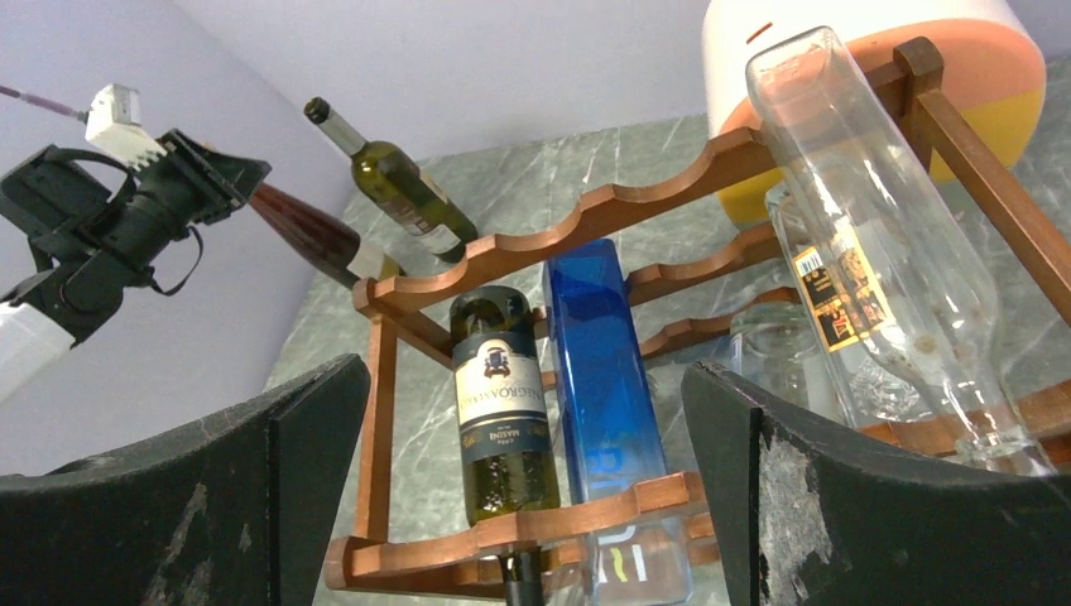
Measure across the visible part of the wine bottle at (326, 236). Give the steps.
Real span ≈ 6.4 cm
Edges: (310, 260), (338, 220)
Span in the image = √((338 - 310)² + (260 - 220)²) = 49 px
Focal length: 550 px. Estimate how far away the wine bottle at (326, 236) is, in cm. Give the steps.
Depth = focal length · real span / span in the image = 550 · 6.4 / 49 = 71.8 cm
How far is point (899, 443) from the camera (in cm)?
23.9
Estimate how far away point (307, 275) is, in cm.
97.7
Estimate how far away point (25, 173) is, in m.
0.465
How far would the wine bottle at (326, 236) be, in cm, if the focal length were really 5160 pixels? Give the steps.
Depth = focal length · real span / span in the image = 5160 · 6.4 / 49 = 674.0 cm
